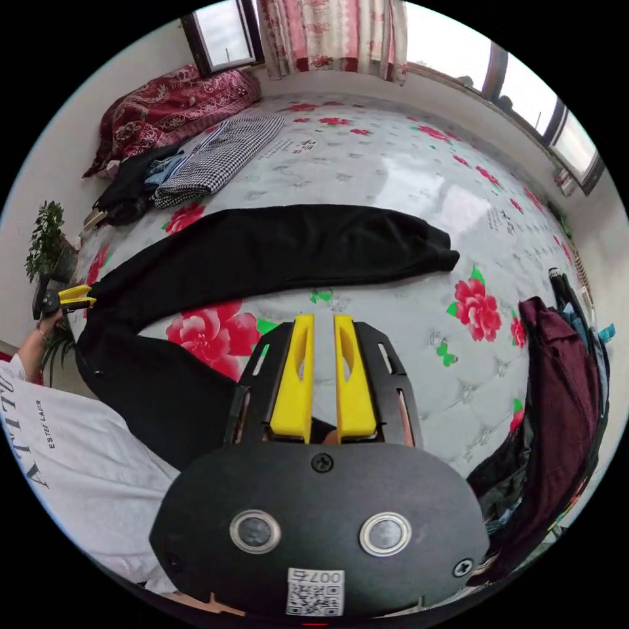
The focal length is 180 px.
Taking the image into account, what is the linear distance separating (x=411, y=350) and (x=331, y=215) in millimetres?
292

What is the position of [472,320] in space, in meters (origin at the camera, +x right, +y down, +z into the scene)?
(0.301, -0.001, 0.277)

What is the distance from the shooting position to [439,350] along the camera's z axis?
0.878 feet

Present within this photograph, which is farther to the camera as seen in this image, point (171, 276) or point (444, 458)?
point (171, 276)

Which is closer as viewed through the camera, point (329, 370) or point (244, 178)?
point (329, 370)

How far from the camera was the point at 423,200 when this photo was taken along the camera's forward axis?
355mm

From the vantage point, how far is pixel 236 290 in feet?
0.990

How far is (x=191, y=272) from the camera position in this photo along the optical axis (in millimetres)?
321

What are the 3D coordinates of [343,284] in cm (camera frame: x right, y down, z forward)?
(4.5, -6.2, 30.0)

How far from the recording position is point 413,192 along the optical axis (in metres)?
0.363

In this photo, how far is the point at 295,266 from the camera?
0.308 meters

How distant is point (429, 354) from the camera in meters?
0.267

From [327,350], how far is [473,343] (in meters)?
0.277

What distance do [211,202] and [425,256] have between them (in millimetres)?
526

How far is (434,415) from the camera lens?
0.240 meters

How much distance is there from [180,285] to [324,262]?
29.6 centimetres

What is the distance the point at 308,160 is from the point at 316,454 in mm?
623

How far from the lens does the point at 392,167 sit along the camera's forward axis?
39.5 cm

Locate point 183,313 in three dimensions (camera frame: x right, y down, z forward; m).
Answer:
(-0.259, -0.015, 0.303)

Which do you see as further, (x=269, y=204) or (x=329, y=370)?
(x=269, y=204)

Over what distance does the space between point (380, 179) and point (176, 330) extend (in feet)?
1.928
